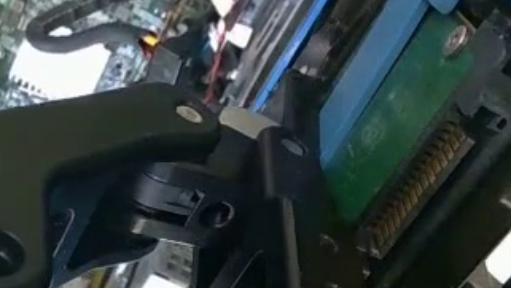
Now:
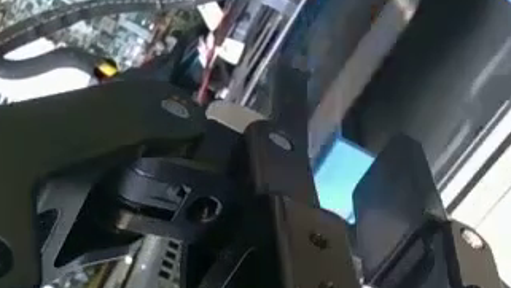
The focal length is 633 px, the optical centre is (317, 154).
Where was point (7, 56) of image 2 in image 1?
[49, 35]
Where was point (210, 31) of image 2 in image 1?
[221, 17]
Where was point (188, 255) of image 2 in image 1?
on the gripper
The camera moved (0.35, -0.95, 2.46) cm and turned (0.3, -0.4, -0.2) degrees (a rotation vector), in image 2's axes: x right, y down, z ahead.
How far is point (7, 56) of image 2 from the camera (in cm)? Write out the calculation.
Same point in image 1: (49, 35)
Lens distortion: small
Corrected for the turn = (49, 35) rotated by (-0.3, 0.4, 0.2) degrees = (55, 38)
Disparity in x = 55 - 7 = 48 px
Pixels from centre = 55 - 317 = -262 px
Depth = (focal length * move right - pixels from centre * move ahead) / disparity = (633 * 0.35 - (-262) * 2.46) / 48 = (221.55 - (-644.52)) / 48 = 866.07 / 48 = 18.0 cm
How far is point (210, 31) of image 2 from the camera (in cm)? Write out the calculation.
Same point in image 1: (221, 17)
Lens distortion: small
Corrected for the turn = (221, 17) rotated by (-0.3, 0.4, 0.2) degrees = (226, 20)
Disparity in x = 226 - 210 = 16 px
Pixels from centre = 226 - 317 = -91 px
Depth = (focal length * move right - pixels from centre * move ahead) / disparity = (633 * 0.35 - (-91) * 2.46) / 16 = (221.55 - (-223.86)) / 16 = 445.41 / 16 = 27.8 cm
